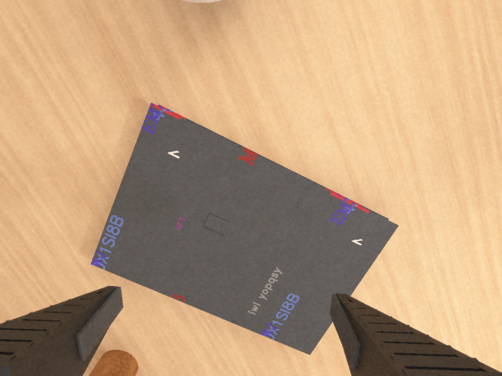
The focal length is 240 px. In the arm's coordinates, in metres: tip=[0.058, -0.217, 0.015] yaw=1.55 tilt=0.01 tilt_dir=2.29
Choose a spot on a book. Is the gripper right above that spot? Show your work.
Book: at (236, 233)
Where the gripper would land: (237, 226)
Offset right in the picture ≈ -0.001 m
Offset up in the picture ≈ -0.005 m
Picture right, in the arm's axes = (cos(yaw), sin(yaw)) = (cos(1.55), sin(1.55)) = (0.021, 1.000)
Picture up, in the arm's axes = (-sin(yaw), cos(yaw)) = (-1.000, 0.021)
Move = offset right × picture right + offset up × picture up = -0.001 × (0.021, 1.000) + (-0.005) × (-1.000, 0.021) = (0.005, -0.001) m
New position = tip + move = (0.058, -0.217) + (0.005, -0.001) = (0.063, -0.218) m
Distance to move = √(0.005² + (-0.001)²) = 0.005 m
Lined up (within 0.02 m)? 0.005 < 0.02, so yes
